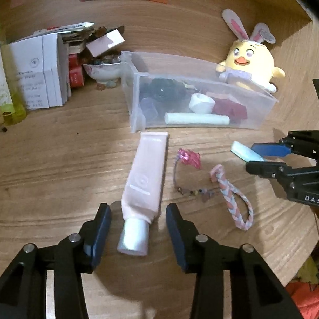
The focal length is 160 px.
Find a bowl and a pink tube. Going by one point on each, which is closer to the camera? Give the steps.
Bowl: at (102, 70), depth ~ 26.2 cm
Pink tube: at (146, 179), depth ~ 14.0 cm
Comparison: 14.0 < 26.2
Answer: pink tube
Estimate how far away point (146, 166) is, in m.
0.15
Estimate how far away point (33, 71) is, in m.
0.18
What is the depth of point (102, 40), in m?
0.23
